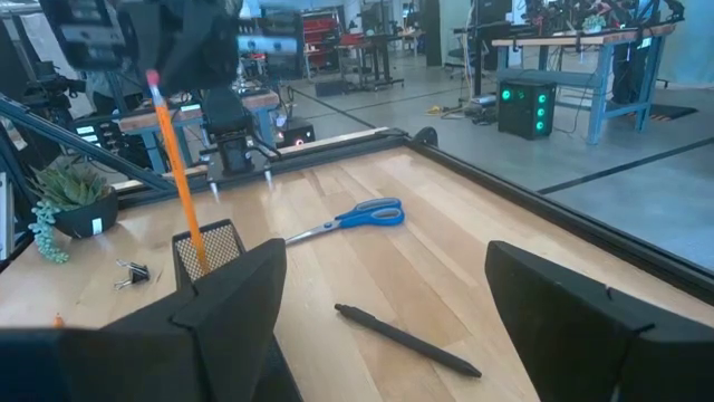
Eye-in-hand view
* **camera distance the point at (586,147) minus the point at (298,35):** 270.5 centimeters
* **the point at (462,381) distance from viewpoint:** 27.4 centimeters
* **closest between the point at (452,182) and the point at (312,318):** the point at (312,318)
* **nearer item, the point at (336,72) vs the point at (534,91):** the point at (534,91)
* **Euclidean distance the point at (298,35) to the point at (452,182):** 39.8 centimeters
